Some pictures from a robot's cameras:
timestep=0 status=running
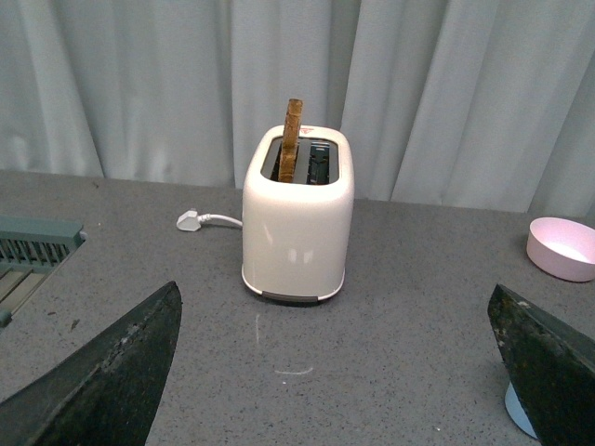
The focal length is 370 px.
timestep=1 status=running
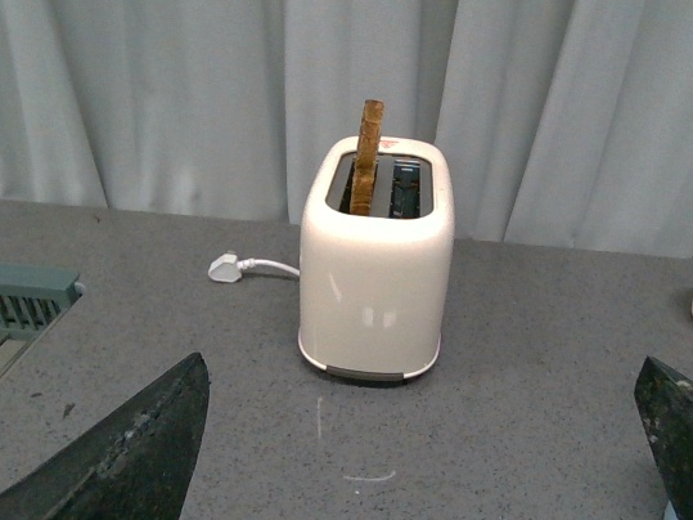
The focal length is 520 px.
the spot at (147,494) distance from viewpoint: 7.7 cm
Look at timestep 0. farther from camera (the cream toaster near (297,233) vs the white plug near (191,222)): the white plug
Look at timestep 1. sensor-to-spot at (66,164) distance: 73.9 cm
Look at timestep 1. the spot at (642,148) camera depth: 62.6 cm
